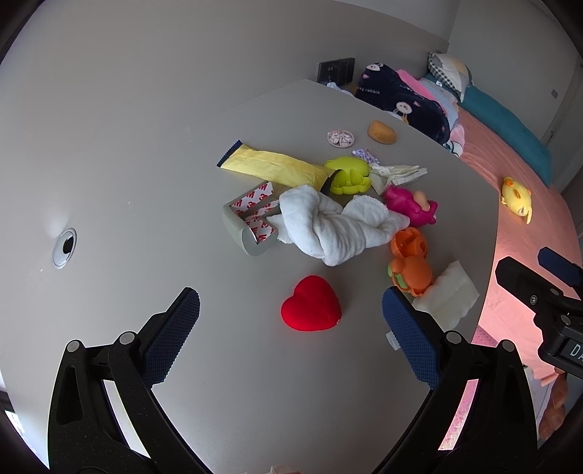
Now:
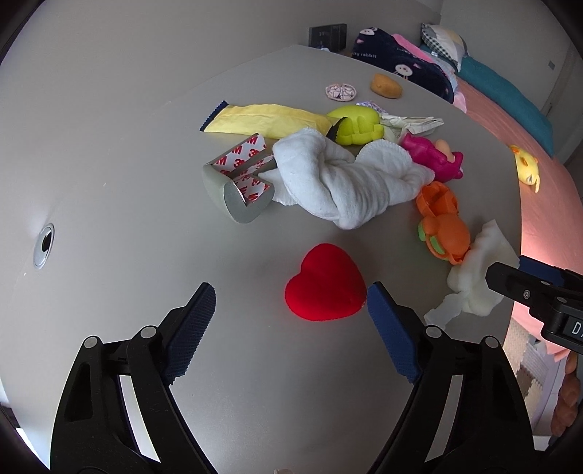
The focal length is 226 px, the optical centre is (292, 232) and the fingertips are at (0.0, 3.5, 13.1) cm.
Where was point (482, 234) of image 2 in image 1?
[445, 272]
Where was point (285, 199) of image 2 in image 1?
[286, 239]
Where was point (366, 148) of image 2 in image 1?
[352, 202]
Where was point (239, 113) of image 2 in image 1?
[252, 157]
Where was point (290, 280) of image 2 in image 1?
[285, 300]
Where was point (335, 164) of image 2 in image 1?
[326, 215]
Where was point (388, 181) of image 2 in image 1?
[365, 230]
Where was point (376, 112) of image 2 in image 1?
[367, 163]
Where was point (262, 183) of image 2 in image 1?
[269, 226]
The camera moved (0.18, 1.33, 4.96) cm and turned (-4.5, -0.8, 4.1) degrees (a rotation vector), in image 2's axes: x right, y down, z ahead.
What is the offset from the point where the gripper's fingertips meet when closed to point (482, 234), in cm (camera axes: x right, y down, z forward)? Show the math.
Match in image 1: (445, 272)
Lens distortion: too large to triangulate
Estimated depth ≈ 13.6 cm
Right of the camera ≈ 15.5 cm
Down from the camera ≈ 0.2 cm
Offset = (right, down, depth) − fingertips = (15.5, 0.2, 13.6) − (0.0, 3.5, 13.1) = (15.5, -3.3, 0.5) cm
Between the fingers? no
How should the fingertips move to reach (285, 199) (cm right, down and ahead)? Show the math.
Match in image 1: (286, 239)
Lens distortion: small
With the camera's turn undone = (286, 239) rotated by (4.5, 0.8, -4.1) degrees = (289, 222)
Shift in y = 222 − 199 = 23 px
Pixels from centre = 222 − 232 = -10 px
Depth = (focal length × move down − pixels from centre × move ahead) / shift = (226 × 1.33 − (-10) × 4.96) / 23 = (300.58 − (-49.6)) / 23 = 350.18 / 23 = 15.2 cm
Right of the camera = (x − centre x) × depth / focal length = (285 − 292) × 15.2 / 226 = -0.5 cm
Down from the camera = (y − centre y) × depth / focal length = (199 − 232) × 15.2 / 226 = -2.2 cm
Offset = (right, down, depth) − fingertips = (-0.5, -2.2, 15.2) − (0.0, 3.5, 13.1) = (-0.5, -5.7, 2.1) cm
Between the fingers? no
